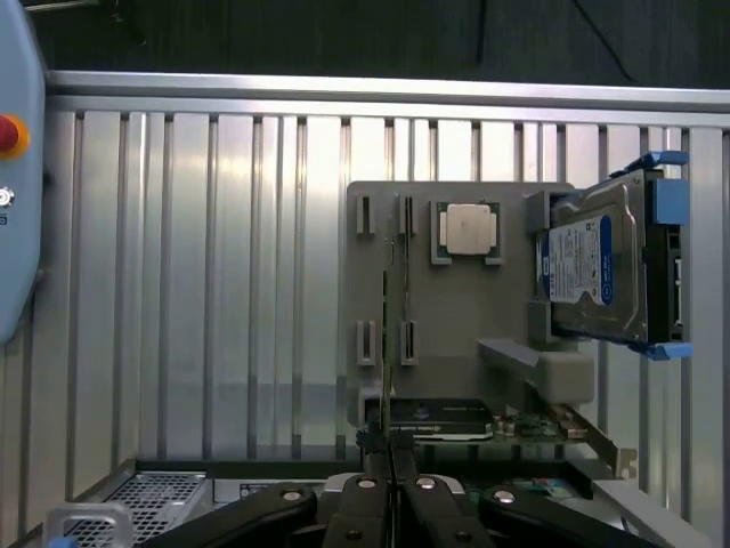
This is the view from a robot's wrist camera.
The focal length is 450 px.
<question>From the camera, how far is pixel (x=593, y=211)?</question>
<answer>30.5 cm or so.</answer>
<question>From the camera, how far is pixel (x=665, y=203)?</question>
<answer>25.1 cm or so.</answer>
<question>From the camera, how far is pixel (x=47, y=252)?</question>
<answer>39.4 cm or so.</answer>
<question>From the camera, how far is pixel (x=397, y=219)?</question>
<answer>39.8 cm or so.</answer>
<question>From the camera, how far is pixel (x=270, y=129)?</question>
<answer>40.6 cm or so.</answer>
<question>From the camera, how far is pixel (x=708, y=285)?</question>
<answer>41.8 cm or so.</answer>
